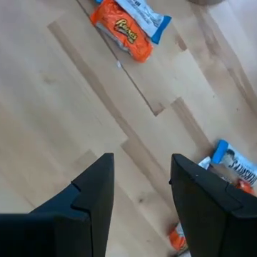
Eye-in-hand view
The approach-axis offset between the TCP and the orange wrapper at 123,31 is 17.9 centimeters.
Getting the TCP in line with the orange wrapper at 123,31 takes 1.3 centimeters to the left and 6.5 centimeters up.
